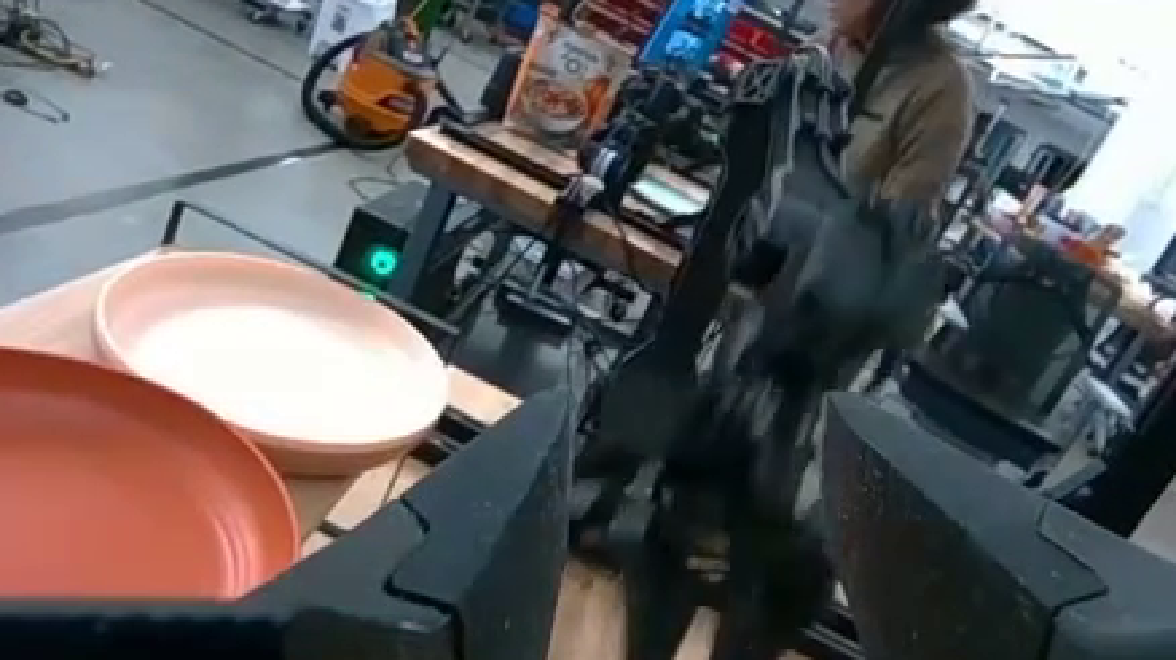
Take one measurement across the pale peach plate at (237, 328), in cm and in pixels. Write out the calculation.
Actual size ≈ 18.9 cm
Opposite edges: (138, 263), (416, 441)
Size in pixels = √((416 − 138)² + (441 − 263)²) = 330 px
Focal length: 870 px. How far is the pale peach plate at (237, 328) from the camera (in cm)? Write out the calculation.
Depth = focal length × actual size ÷ size in pixels = 870 × 18.9 ÷ 330 = 49.8 cm
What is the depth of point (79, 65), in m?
3.659
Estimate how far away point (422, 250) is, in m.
2.026
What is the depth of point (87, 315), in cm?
46.5
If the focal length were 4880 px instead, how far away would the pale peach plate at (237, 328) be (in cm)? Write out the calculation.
Depth = focal length × actual size ÷ size in pixels = 4880 × 18.9 ÷ 330 = 279.5 cm
